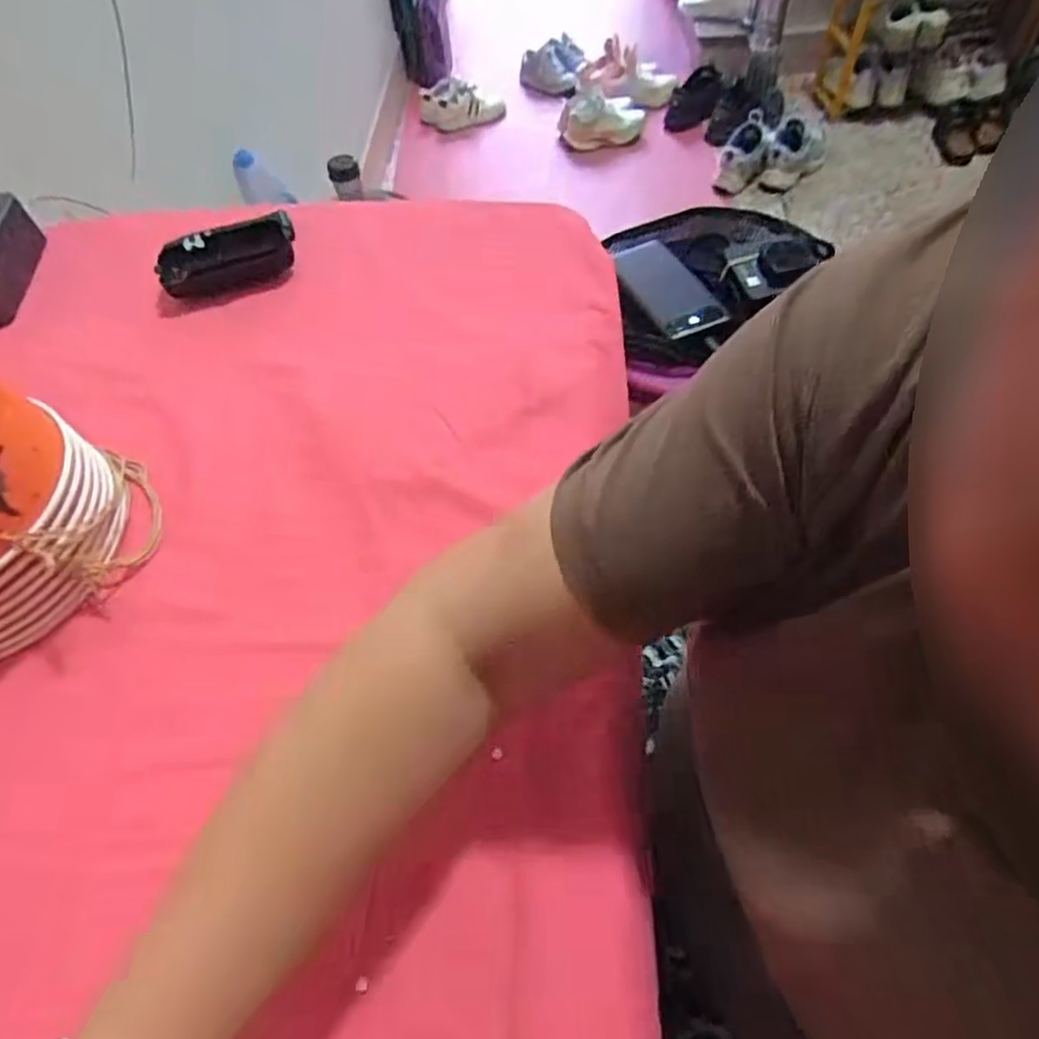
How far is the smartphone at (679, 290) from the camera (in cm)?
67.0
